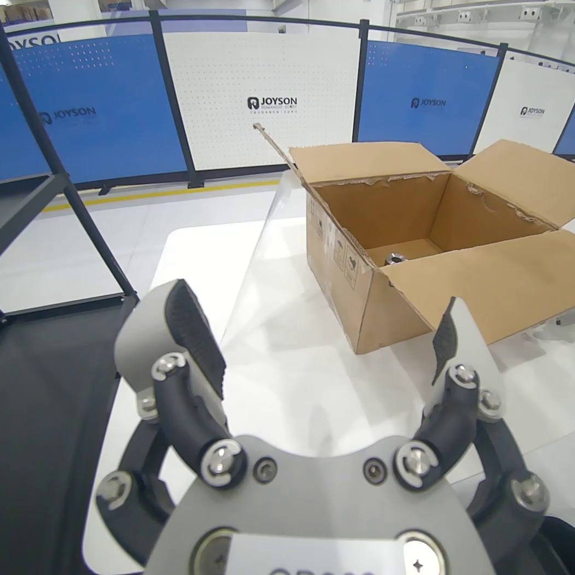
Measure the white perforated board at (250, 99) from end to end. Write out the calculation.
Physical span ≈ 143.2 cm
Endpoints: (178, 101), (354, 98)
Span in the image = √((354 − 178)² + (101 − 98)²) = 176 px
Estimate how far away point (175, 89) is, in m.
1.845
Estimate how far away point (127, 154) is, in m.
2.025
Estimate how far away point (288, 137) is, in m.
2.285
